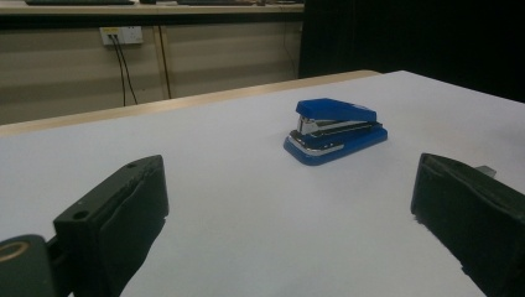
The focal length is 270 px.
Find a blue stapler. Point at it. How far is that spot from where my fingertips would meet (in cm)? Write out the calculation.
Where the fingertips would meet: pixel (285, 166), depth ≈ 11.4 cm
Blue stapler: pixel (339, 129), depth ≈ 31.1 cm
Forward = object depth − fingertip depth = 31.1 − 11.4 = 19.7 cm
Right of the fingertips ≈ 8.0 cm
Down from the fingertips ≈ -3.0 cm
Total distance = √(forward² + right² + down²) = √(19.7² + 8.0² + (-3.0)²) = 21.5 cm
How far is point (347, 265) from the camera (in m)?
0.187
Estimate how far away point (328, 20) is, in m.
1.229
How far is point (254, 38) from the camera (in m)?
1.609
